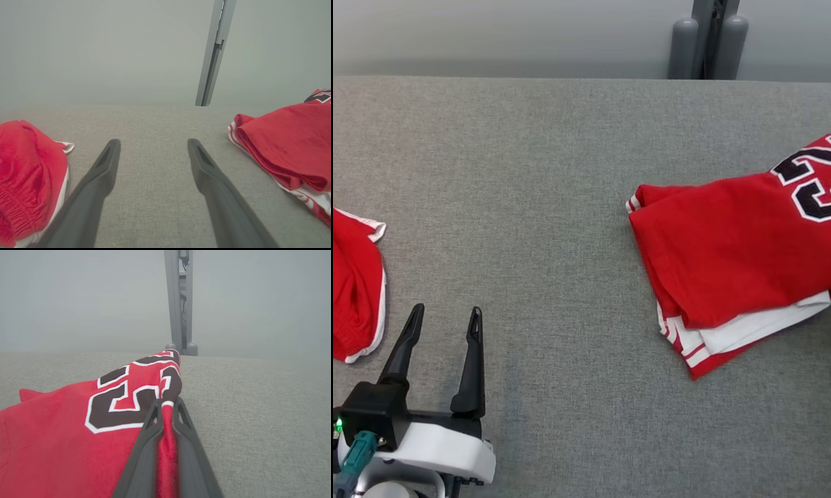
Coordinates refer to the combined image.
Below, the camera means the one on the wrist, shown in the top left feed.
1. What's the spatial distance between point x=44, y=185 and the garment at x=301, y=144?
A: 31.1 cm
B: 10.8 cm
C: 6.4 cm
D: 18.4 cm
A
2. What's the spatial distance between point x=234, y=170 and point x=267, y=119?
A: 4.8 cm
B: 31.8 cm
C: 16.9 cm
D: 9.0 cm
D
3. What's the spatial distance between point x=271, y=34 and point x=244, y=30?
A: 15.2 cm
B: 10.4 cm
C: 7.1 cm
B
4. What's the spatial distance between point x=60, y=39 and point x=289, y=240?
A: 72.7 cm
B: 120.1 cm
A
5. Distance of the garment at x=301, y=144 from the lens?
A: 42.8 cm
B: 22.7 cm
C: 12.1 cm
D: 6.4 cm
B
